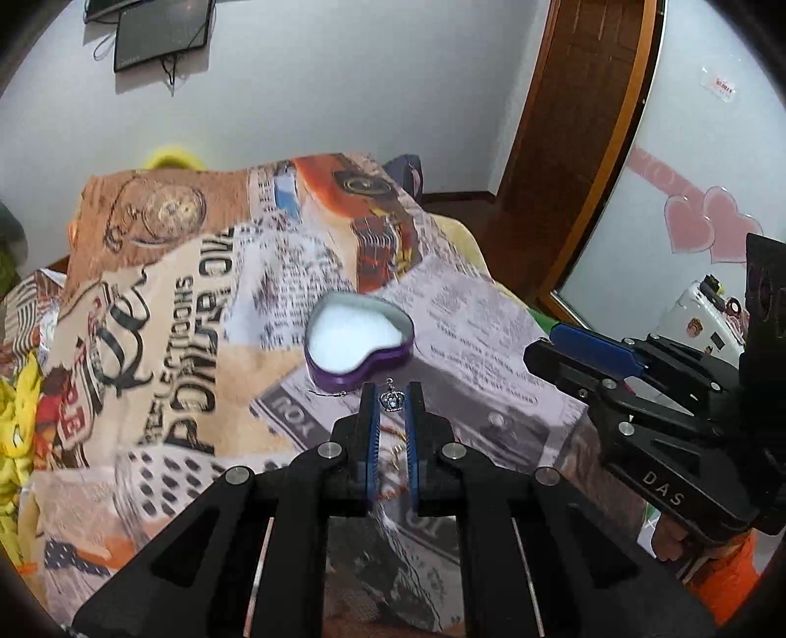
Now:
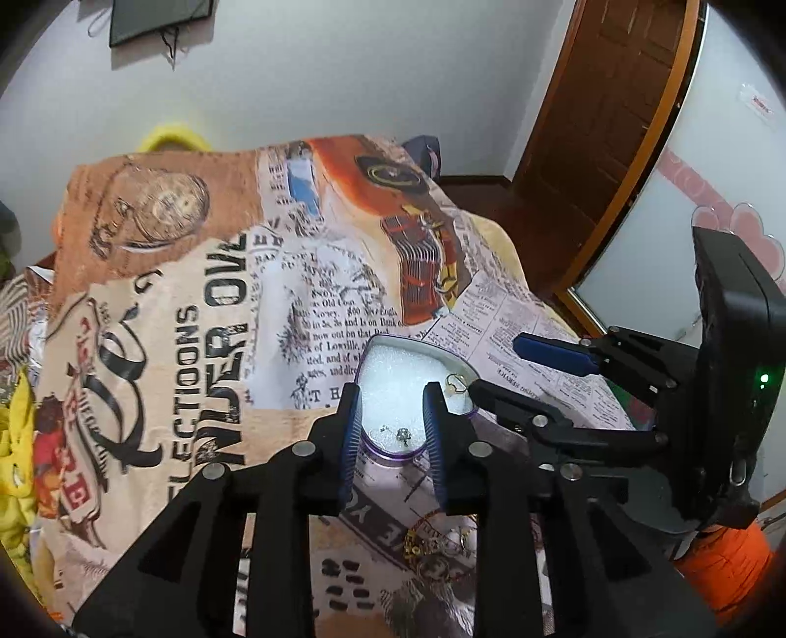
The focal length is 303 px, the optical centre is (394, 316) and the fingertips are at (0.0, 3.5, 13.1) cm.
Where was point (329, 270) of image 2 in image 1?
[297, 250]
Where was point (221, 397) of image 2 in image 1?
[204, 334]
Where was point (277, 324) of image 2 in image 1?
[253, 285]
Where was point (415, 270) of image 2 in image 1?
[371, 252]
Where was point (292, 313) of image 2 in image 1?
[265, 279]
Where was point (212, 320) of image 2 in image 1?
[203, 286]
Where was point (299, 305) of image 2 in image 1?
[271, 274]
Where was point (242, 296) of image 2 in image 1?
[228, 269]
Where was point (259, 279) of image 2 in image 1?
[241, 255]
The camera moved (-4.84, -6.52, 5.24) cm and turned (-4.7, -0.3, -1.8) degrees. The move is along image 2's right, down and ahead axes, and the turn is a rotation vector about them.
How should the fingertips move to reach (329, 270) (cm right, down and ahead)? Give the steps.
In image 1: (297, 250)
Lens distortion: too large to triangulate
Depth ≈ 28.6 cm
Right of the camera ≈ -6.3 cm
Down from the camera ≈ -4.5 cm
Offset = (right, down, depth) − fingertips = (-6.3, -4.5, 28.6) − (0.0, 3.5, 13.1) = (-6.3, -8.0, 15.5) cm
If I closed now, would that point be between the fingertips? no
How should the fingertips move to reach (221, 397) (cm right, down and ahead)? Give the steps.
In image 1: (204, 334)
Lens distortion: too large to triangulate
Depth ≈ 18.4 cm
Right of the camera ≈ -12.2 cm
Down from the camera ≈ 5.7 cm
Offset = (right, down, depth) − fingertips = (-12.2, 5.7, 18.4) − (0.0, 3.5, 13.1) = (-12.2, 2.2, 5.3) cm
If I closed now, would that point be between the fingertips? no
